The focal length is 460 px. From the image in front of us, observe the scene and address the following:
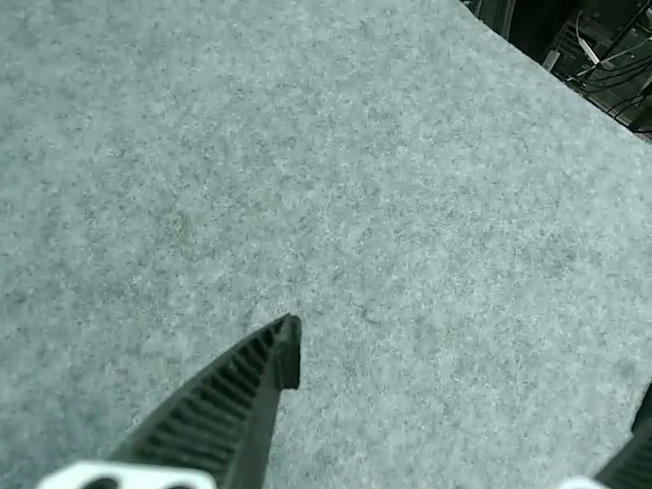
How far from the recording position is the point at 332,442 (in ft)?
0.659

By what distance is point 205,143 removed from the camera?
25.2cm

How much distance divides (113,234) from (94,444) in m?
0.093

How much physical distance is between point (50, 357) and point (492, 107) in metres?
0.288

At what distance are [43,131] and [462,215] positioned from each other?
0.227m

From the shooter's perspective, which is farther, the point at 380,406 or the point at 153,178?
the point at 153,178

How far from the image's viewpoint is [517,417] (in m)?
0.220

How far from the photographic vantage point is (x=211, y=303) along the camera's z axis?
0.216 meters

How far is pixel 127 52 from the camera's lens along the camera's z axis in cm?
26.8

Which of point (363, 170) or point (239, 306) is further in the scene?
point (363, 170)

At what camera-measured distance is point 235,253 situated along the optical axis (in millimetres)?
229

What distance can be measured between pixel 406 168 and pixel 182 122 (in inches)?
5.12

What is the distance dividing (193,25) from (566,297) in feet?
0.893

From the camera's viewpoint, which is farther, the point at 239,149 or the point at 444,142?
the point at 444,142

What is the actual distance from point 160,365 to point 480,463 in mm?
149

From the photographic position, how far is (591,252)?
26.3cm

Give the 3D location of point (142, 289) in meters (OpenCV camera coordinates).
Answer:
(-0.090, 0.021, 0.212)

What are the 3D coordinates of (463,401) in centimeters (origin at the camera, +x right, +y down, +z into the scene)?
(5.9, 7.5, 21.9)

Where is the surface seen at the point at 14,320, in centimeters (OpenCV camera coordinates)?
(-13.7, 3.2, 19.5)

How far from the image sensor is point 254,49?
28.9cm

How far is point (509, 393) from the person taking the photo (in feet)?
0.732

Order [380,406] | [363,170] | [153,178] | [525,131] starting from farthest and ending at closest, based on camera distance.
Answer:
[525,131] > [363,170] > [153,178] > [380,406]

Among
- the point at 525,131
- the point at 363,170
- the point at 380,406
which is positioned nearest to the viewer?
the point at 380,406
